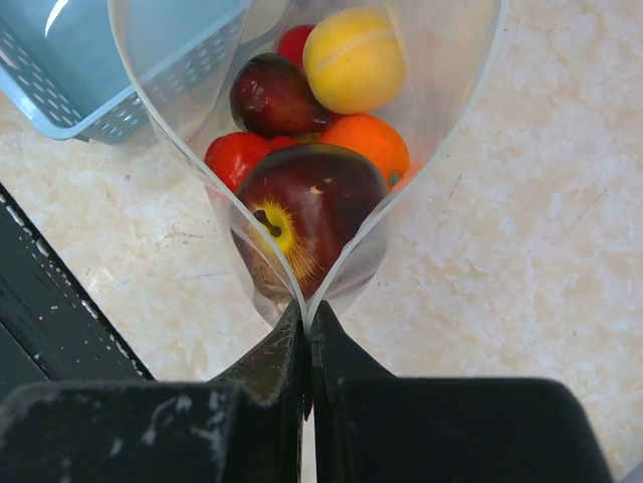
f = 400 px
(1) What distance is the spot at pixel (504, 31) from the camera at? [cm]
Solution: The depth is 38 centimeters.
(2) Is the spot at pixel (6, 175) farther from the camera than the spot at pixel (596, 320), or is it the other way around?
Solution: the spot at pixel (596, 320)
(3) Depth estimate for the spot at pixel (93, 244), please. [cm]
Solution: 34 centimeters.
(4) Is the spot at pixel (53, 300) in excess of 15 centimeters from the lens? True or false?
Solution: true
(5) Can you tell how far the spot at pixel (468, 204) is from the camera? [cm]
Solution: Approximately 38 centimeters.
